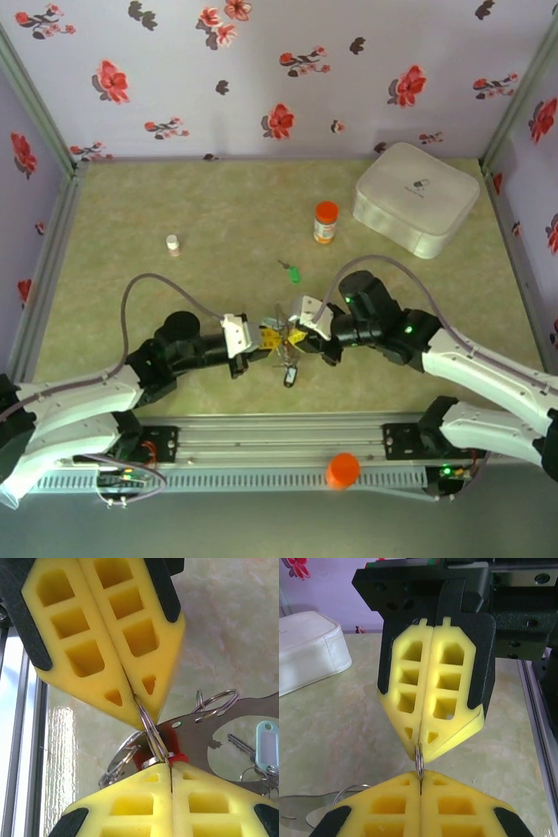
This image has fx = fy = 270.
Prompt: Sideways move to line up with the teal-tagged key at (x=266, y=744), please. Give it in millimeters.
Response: The horizontal offset in the image from the tool tip to the teal-tagged key at (x=266, y=744) is 91 mm right.

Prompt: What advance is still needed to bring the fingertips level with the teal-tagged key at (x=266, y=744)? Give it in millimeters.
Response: Only counting the approach direction, the teal-tagged key at (x=266, y=744) is forward of the fingertip plane by 128 mm.

